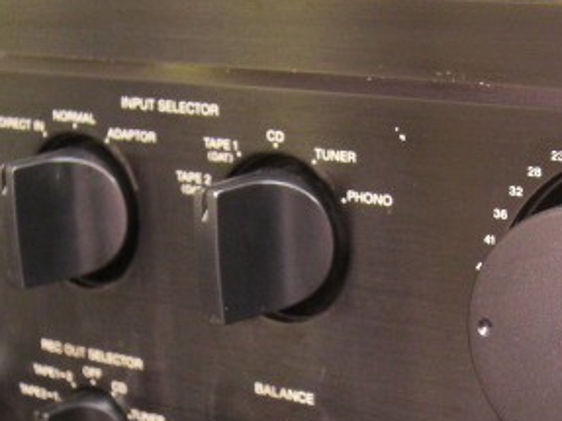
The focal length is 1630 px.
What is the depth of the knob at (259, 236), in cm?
32.9
